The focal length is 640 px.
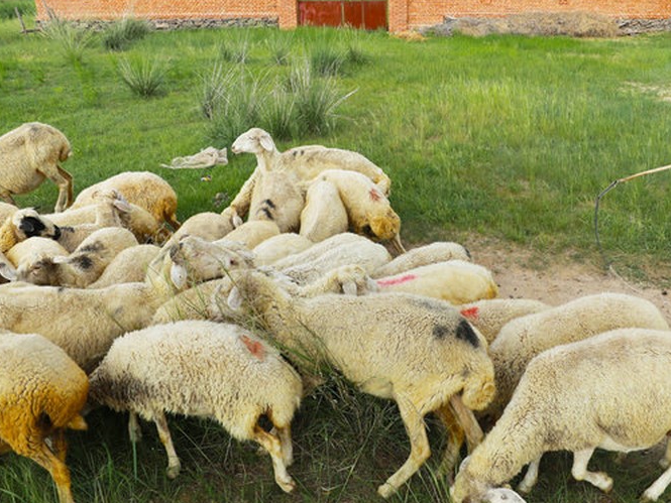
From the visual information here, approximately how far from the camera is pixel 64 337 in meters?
3.94

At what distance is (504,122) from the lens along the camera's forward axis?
9.70 metres

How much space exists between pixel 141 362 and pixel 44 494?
780 mm

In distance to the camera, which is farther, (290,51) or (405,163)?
(290,51)

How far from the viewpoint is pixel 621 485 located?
3248 mm

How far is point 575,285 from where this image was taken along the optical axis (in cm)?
568

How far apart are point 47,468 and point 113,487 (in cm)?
33

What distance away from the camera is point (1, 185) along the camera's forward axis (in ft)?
24.8

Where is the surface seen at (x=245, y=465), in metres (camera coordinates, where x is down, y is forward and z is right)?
(1.18, 3.52, -0.49)

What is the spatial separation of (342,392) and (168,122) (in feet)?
27.8

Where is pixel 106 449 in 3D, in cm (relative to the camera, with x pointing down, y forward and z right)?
(108, 357, -124)

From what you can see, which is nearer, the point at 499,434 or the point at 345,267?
the point at 499,434

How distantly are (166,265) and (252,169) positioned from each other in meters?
4.49

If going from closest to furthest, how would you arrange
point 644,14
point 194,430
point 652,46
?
point 194,430, point 652,46, point 644,14

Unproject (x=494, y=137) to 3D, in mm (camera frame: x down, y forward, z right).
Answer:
(-1650, 9129, 2327)

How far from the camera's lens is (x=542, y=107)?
1028cm

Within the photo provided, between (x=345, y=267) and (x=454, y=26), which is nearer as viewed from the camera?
(x=345, y=267)

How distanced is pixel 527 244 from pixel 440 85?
686 centimetres

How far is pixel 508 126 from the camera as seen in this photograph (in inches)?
373

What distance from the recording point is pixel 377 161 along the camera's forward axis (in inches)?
335

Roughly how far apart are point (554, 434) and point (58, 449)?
2561 millimetres

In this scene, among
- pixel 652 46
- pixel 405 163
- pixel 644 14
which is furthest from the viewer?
pixel 644 14

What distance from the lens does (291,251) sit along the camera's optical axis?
5400 millimetres
